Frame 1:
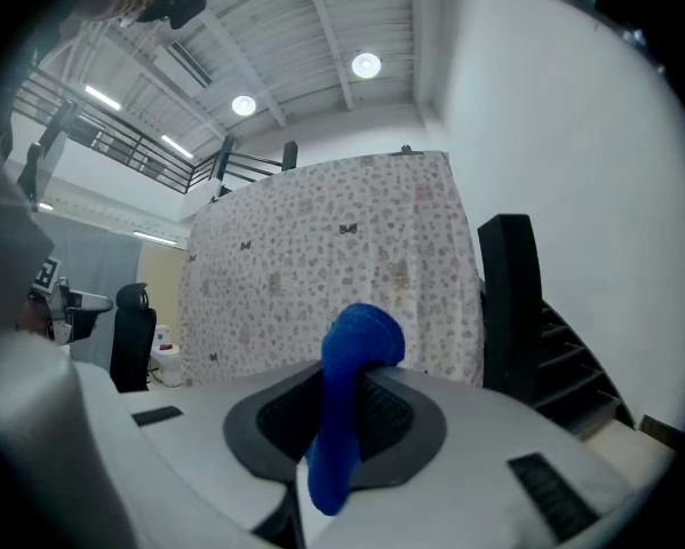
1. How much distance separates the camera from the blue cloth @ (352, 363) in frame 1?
0.088 meters
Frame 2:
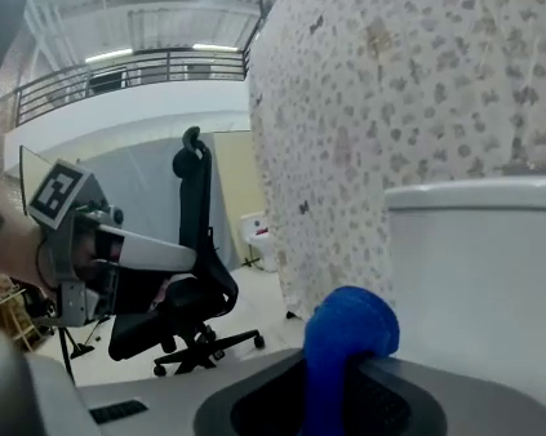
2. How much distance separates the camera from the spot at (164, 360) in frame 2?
0.884 meters
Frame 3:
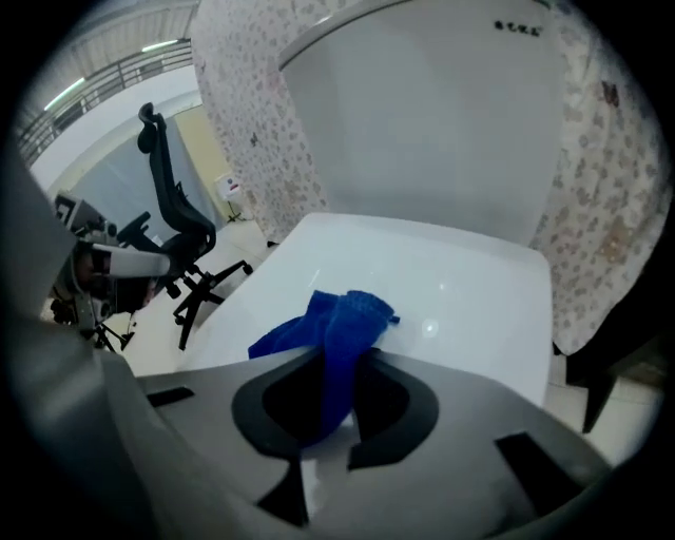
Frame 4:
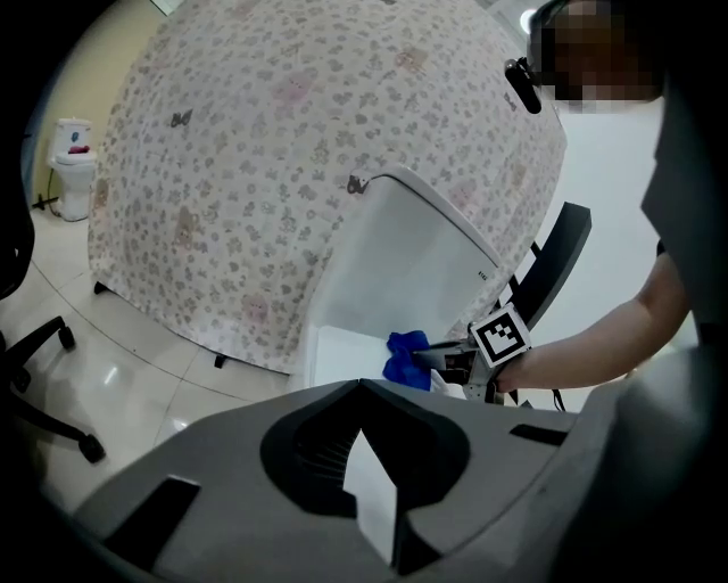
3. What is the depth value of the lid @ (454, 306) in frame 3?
0.113 meters
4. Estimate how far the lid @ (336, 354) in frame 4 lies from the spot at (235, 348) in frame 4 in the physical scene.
0.511 meters
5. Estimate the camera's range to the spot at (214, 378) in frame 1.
0.887 meters
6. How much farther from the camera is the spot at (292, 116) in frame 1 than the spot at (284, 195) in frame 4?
3.328 meters
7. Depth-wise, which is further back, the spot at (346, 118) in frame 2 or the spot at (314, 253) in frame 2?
the spot at (314, 253) in frame 2
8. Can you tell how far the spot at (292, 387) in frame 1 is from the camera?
0.066 meters
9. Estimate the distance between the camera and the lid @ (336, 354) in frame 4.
0.249 meters
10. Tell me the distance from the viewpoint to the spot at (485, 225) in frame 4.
0.574 meters
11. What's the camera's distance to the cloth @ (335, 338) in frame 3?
0.087 meters
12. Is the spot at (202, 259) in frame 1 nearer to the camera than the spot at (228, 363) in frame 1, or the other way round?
the spot at (228, 363) in frame 1
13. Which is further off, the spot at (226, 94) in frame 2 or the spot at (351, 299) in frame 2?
the spot at (226, 94) in frame 2
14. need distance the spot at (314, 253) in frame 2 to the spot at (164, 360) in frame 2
1.018 meters
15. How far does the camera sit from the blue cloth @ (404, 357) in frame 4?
0.293 meters
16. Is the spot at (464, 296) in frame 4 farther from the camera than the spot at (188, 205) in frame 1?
no
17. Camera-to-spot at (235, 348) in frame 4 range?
0.516 meters
